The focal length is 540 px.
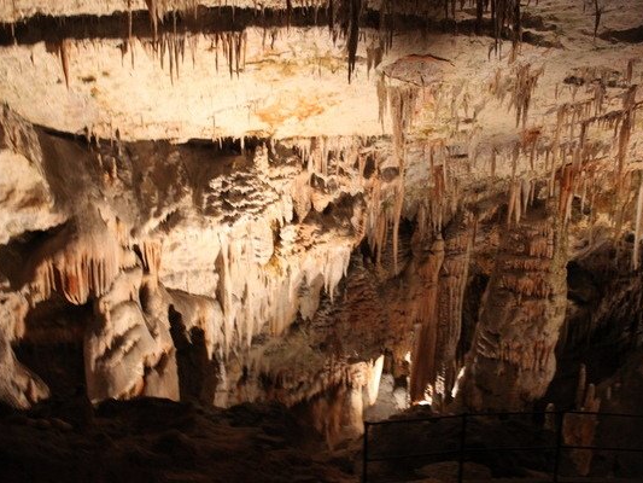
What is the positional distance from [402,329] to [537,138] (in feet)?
16.2

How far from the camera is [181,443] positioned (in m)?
4.03

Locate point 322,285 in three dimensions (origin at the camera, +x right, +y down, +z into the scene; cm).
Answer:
(3, 82, 1007)

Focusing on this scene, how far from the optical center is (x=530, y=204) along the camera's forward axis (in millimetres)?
10135

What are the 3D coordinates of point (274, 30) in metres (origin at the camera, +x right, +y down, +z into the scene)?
(-0.38, -1.72, 4.45)

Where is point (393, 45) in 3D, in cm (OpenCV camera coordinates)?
(62, -169, 466)

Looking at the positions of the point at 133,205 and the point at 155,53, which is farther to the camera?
the point at 133,205

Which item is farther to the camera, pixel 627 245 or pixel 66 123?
pixel 627 245

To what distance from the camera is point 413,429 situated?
736cm

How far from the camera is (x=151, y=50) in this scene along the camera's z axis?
15.4 feet

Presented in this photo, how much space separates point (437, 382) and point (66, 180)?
852cm

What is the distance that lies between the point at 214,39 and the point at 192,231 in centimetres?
307

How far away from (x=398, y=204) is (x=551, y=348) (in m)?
4.18

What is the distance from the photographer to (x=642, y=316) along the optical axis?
11.6 metres

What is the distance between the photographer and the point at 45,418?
3993 millimetres

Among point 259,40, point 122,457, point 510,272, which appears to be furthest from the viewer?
point 510,272

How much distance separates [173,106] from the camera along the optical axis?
621cm

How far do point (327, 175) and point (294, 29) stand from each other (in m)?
3.76

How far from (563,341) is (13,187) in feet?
35.8

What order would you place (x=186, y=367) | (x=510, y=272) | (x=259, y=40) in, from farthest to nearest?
1. (x=510, y=272)
2. (x=186, y=367)
3. (x=259, y=40)

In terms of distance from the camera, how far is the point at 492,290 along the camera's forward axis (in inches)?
410

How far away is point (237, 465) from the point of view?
3.98 meters

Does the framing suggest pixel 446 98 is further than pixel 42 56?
Yes
